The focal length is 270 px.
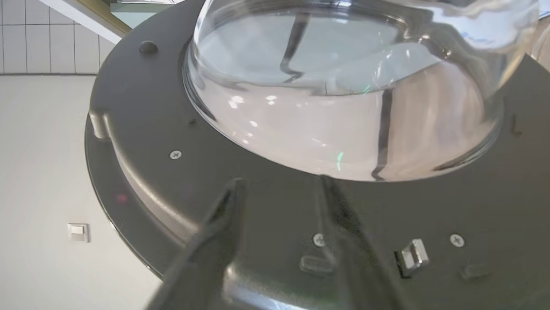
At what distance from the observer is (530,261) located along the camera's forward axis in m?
0.120

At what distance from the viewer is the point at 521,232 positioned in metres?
0.127

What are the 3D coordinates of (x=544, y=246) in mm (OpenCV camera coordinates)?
(137, 47, 125)

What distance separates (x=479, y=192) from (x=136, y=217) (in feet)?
0.611

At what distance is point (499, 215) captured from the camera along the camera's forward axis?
0.133m

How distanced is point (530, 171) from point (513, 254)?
0.203 feet

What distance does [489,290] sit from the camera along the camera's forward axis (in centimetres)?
11.2

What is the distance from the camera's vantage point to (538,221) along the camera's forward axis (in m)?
0.131

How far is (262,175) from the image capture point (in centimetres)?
15.2

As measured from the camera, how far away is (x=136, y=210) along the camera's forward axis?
5.58 inches

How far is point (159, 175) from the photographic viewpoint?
5.54 inches

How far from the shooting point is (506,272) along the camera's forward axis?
0.116 metres

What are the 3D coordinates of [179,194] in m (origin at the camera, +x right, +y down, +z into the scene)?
(-0.049, 0.020, 0.137)

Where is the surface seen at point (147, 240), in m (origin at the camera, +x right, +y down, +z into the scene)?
(-0.067, 0.045, 0.139)

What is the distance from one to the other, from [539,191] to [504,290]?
2.72 inches
